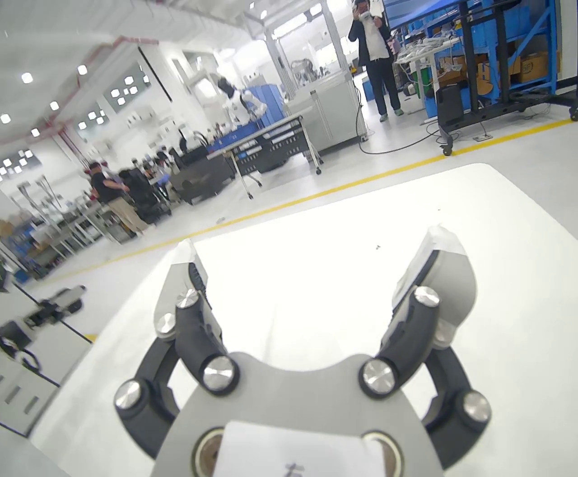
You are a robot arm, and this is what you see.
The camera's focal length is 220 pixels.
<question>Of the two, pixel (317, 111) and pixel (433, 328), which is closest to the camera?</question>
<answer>pixel (433, 328)</answer>
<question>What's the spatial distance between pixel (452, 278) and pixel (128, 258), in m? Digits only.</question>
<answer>3.99</answer>
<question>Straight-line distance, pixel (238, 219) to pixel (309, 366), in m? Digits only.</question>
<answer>2.45</answer>
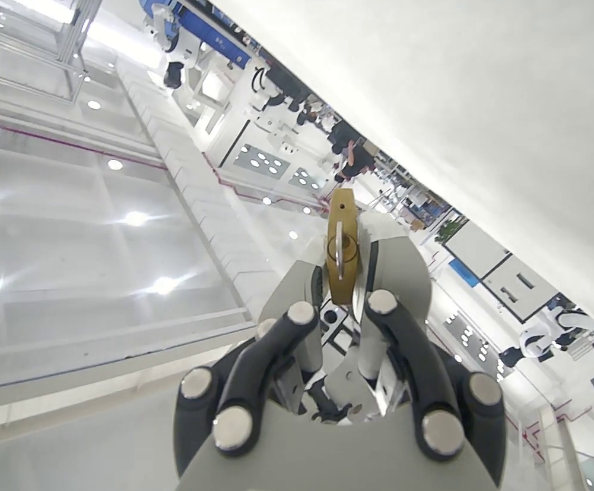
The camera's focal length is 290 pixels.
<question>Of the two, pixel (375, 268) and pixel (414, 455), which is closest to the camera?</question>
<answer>pixel (414, 455)</answer>
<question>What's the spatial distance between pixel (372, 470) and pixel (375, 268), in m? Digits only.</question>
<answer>0.06</answer>
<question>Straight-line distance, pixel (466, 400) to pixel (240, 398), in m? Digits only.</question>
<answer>0.05</answer>
